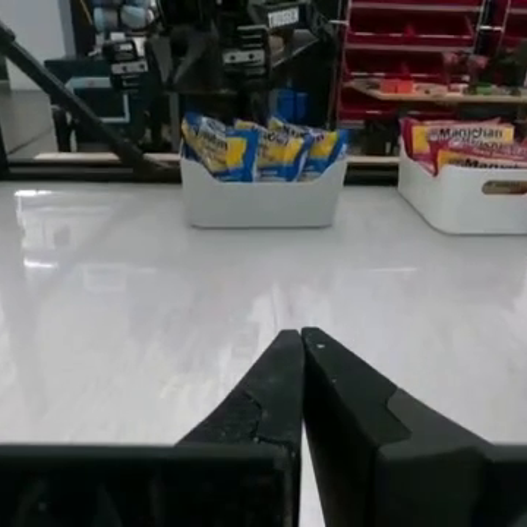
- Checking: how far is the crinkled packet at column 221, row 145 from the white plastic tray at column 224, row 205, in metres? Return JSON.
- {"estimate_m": 0.069}
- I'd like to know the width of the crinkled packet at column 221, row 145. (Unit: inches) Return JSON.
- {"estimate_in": 2.1}
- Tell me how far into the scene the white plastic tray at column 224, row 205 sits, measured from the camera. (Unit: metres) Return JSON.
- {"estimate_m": 0.540}
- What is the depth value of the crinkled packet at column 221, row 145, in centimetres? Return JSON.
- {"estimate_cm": 50.7}
